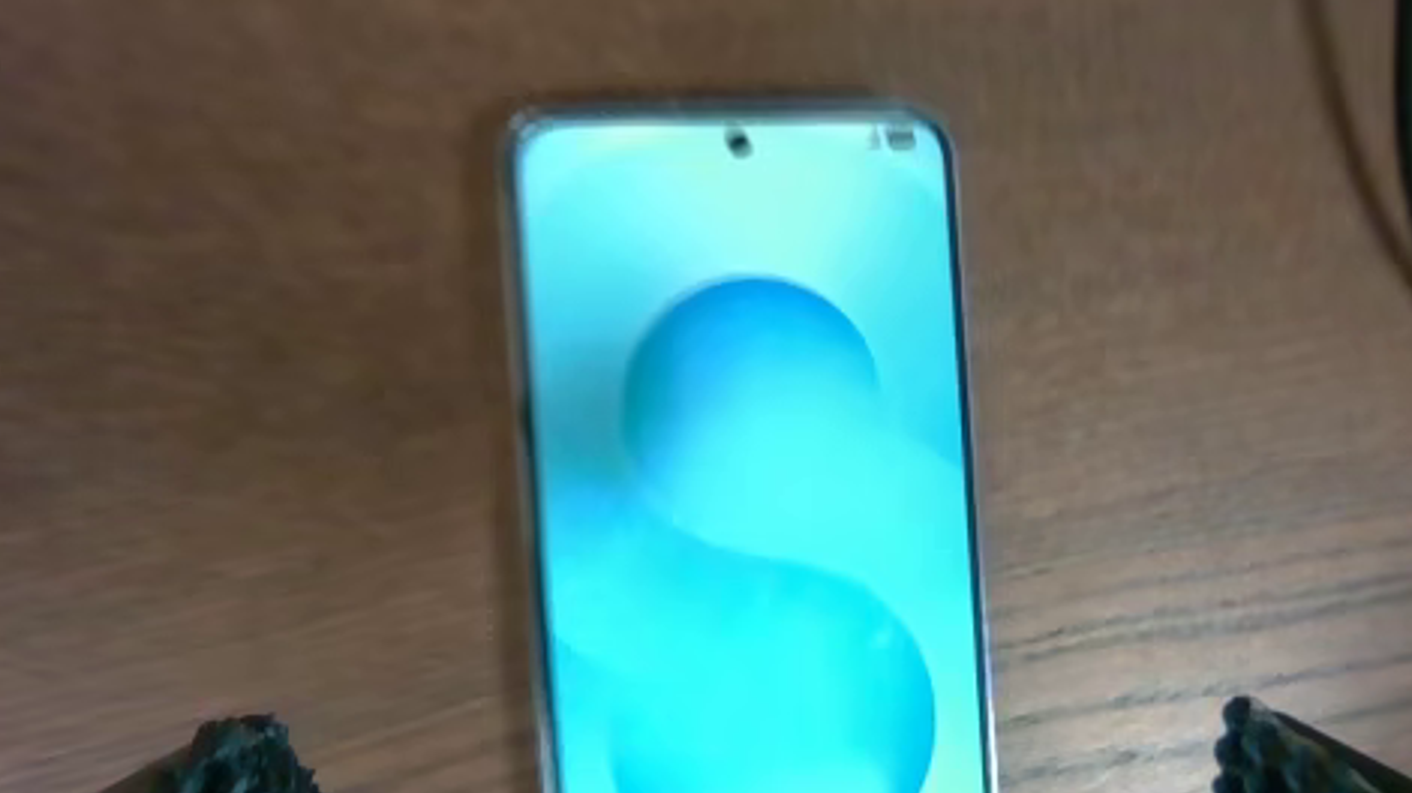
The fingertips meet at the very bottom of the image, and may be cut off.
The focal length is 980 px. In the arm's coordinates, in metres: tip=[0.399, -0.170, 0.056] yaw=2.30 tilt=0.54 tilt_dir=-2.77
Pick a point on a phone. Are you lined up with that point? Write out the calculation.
Phone: pixel (740, 304)
Spot straight below the gripper: (691, 659)
Error right in the picture ≈ 0.006 m
Error up in the picture ≈ 0.055 m
Picture right, in the arm's axes = (cos(yaw), sin(yaw)) = (cos(2.30), sin(2.30)) = (-0.666, 0.746)
Picture up, in the arm's axes = (-sin(yaw), cos(yaw)) = (-0.746, -0.666)
Move = error right × picture right + error up × picture up = 0.006 × (-0.666, 0.746) + 0.055 × (-0.746, -0.666) = (-0.045, -0.032) m
Target = tip + move = (0.399, -0.170) + (-0.045, -0.032) = (0.354, -0.202) m
Length of the move = √((-0.045)² + (-0.032)²) = 0.055 m
Lined up (within 0.02 m)? 0.055 ≥ 0.02, so no
